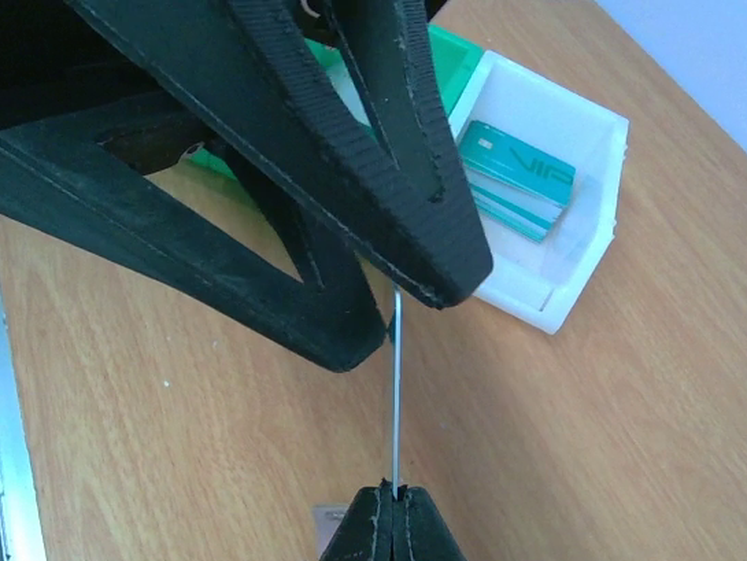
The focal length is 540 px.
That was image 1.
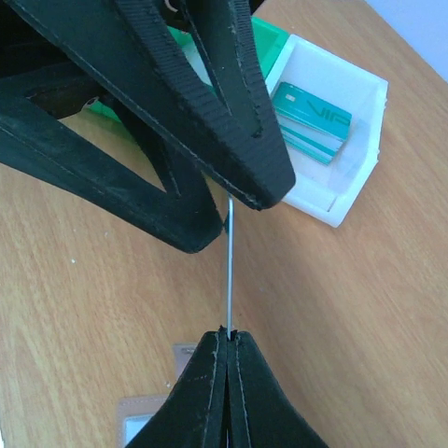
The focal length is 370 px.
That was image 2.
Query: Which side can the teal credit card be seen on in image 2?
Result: Right.
